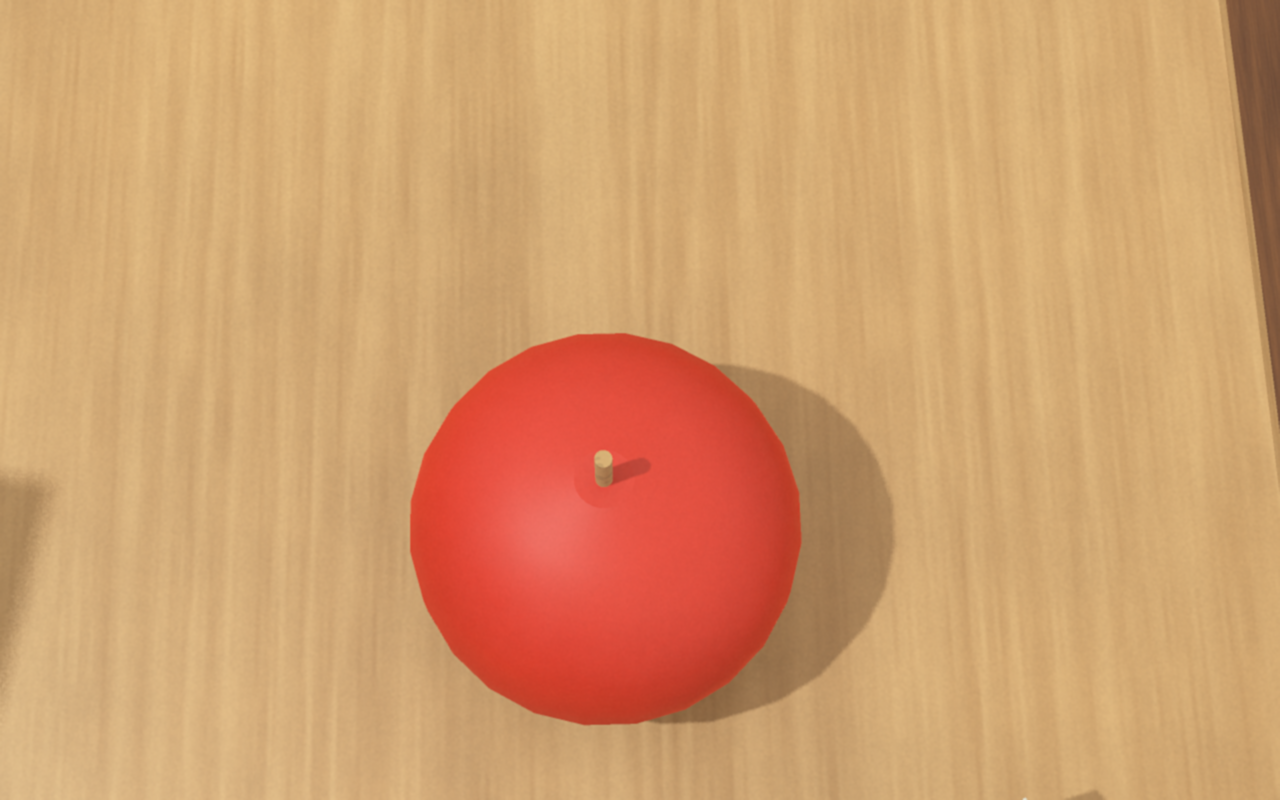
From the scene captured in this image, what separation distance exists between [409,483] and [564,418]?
0.203 ft

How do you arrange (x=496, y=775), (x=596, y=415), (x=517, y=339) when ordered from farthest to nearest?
1. (x=517, y=339)
2. (x=496, y=775)
3. (x=596, y=415)

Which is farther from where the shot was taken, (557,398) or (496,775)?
(496,775)

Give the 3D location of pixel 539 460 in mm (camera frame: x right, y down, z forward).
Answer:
(-15, 9, 309)

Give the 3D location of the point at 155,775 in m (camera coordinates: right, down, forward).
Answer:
(-0.079, 0.061, 0.350)

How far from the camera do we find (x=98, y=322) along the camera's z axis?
374 mm

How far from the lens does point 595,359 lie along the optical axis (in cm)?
32.0

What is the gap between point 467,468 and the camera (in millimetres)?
314

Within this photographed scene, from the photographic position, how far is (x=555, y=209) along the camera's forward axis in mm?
381

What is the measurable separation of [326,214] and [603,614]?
0.361ft

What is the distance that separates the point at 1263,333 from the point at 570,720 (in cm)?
14.3

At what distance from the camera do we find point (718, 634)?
0.313m

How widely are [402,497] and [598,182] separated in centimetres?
6.7

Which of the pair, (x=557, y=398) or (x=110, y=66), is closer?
(x=557, y=398)

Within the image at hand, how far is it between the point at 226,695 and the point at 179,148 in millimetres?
100

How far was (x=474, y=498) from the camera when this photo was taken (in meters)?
0.312

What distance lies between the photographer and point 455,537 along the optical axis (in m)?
0.313

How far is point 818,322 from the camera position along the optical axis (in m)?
0.375

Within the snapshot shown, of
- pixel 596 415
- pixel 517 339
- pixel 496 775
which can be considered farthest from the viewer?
pixel 517 339

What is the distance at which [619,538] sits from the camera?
1.003 feet

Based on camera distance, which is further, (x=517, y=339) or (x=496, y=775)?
(x=517, y=339)

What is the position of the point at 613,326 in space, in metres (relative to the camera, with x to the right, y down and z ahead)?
(-0.005, -0.013, 0.374)
